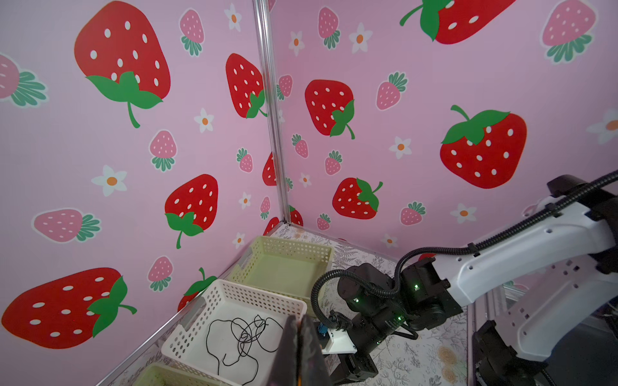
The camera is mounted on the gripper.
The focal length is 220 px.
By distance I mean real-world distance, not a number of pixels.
Query: If I drew a straight line from pixel [361, 89] to pixel [495, 339], how long would it be? Reply in plain English.
Result: Just about 626mm.
Query: Quick check: how far is pixel [412, 68] from pixel [181, 104]? Reply in plain English.
Result: Estimated: 604mm.
Query: does pixel [433, 199] sit further than 300mm away from the lens
Return a boolean.
Result: True
Query: Roughly how far is pixel [433, 199] from pixel [55, 267] in the actual scene? Reply in plain English.
Result: Straight line: 941mm.
Query: Which sits further from the lens, pixel [55, 267] or pixel [361, 89]? Reply in plain English.
Result: Pixel [361, 89] is more distant.
Query: Need depth of pixel [495, 339] from the camera. Reply in plain English.
Result: 407mm or so.
Query: Given pixel [79, 66] and pixel [181, 104], return the one closer to the camera. Reply in plain English.
Result: That's pixel [79, 66].
Query: How far from the camera would you say pixel [412, 68] is? Reply in plain English.
Result: Close to 545mm.
